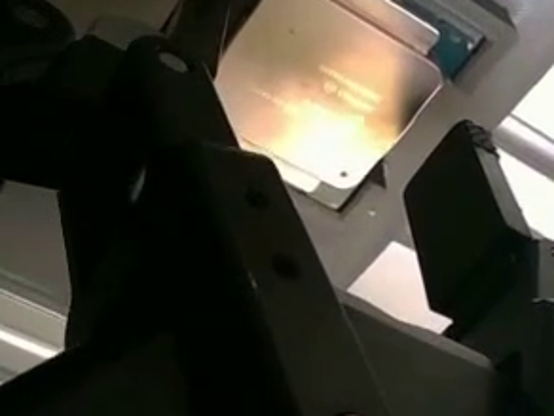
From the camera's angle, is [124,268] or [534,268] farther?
[534,268]

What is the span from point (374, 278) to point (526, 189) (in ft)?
0.163

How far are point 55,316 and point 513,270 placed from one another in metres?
0.153

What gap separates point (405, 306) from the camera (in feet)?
0.736

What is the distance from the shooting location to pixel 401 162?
0.597 feet

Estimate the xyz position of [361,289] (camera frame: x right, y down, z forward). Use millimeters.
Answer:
(24, 23, 220)

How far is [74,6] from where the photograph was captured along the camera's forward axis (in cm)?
16.0

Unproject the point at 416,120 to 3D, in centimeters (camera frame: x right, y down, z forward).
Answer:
(3.3, -2.0, 17.3)

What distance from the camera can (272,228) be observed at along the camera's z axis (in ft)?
0.280

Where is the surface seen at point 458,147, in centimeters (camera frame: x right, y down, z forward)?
(3.6, -1.2, 14.8)

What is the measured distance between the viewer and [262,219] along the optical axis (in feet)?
0.281

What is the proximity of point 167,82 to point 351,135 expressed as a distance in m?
0.063

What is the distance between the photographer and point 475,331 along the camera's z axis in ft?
0.385

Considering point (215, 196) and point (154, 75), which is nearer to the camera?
point (215, 196)

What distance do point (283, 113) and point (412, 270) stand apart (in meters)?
0.078

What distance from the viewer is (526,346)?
97 millimetres

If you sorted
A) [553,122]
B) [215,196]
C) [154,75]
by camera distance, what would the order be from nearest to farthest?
1. [215,196]
2. [154,75]
3. [553,122]

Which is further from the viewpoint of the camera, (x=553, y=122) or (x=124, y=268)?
(x=553, y=122)

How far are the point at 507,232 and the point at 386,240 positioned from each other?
0.240ft

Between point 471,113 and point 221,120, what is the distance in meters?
0.086

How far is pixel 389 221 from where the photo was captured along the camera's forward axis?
195 mm

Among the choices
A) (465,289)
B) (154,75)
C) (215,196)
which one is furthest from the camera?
(465,289)

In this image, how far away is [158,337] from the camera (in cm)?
7.8
